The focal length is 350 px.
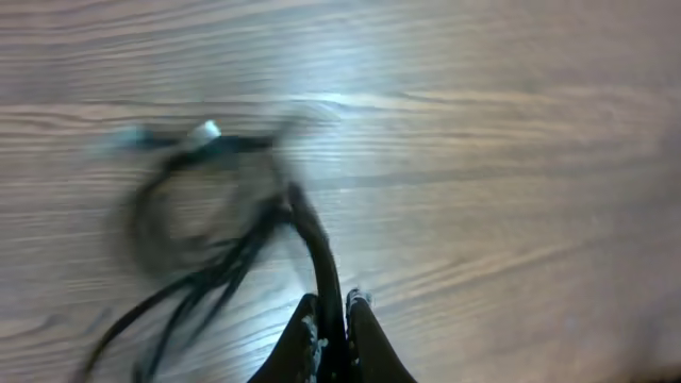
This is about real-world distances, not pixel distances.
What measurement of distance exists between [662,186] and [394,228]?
32.4cm

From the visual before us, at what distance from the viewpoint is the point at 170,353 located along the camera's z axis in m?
0.30

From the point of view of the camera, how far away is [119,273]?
279mm

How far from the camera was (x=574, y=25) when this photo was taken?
33.2 centimetres

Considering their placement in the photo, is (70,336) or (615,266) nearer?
(70,336)

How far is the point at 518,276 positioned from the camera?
1.200 feet

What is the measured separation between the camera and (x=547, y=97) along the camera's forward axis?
0.34 metres

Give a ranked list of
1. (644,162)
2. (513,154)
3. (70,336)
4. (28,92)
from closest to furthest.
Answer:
(28,92)
(70,336)
(513,154)
(644,162)

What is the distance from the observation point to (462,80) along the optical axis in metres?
0.32

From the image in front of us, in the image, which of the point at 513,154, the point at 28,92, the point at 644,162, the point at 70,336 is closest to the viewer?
the point at 28,92

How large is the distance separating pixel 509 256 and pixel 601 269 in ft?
0.42

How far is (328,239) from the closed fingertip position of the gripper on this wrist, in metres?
0.22

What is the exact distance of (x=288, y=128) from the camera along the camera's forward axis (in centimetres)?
29.0

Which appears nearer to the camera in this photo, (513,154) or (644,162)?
(513,154)

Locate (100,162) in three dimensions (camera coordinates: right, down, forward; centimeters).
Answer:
(-18.5, -2.3, 26.3)

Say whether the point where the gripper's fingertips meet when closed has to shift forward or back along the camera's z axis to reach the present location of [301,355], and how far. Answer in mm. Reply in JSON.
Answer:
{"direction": "back", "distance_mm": 33}

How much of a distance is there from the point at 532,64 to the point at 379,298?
26.9 centimetres

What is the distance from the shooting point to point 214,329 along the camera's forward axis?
303mm

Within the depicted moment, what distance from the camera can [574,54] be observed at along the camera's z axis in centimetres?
33.7

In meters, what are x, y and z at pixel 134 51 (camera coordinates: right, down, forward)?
(-0.155, -0.105, 0.256)

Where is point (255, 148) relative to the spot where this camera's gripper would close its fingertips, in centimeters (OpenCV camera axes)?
(-7.0, -7.0, 19.1)

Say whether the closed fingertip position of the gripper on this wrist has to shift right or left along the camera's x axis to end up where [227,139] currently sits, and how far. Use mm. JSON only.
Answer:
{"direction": "left", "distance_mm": 92}

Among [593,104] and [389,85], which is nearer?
[389,85]

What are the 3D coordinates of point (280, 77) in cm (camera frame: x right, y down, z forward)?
(-5.0, -9.4, 28.1)

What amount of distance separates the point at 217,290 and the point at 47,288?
128mm

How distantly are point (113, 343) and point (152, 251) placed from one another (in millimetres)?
86

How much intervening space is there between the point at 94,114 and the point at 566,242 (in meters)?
0.46
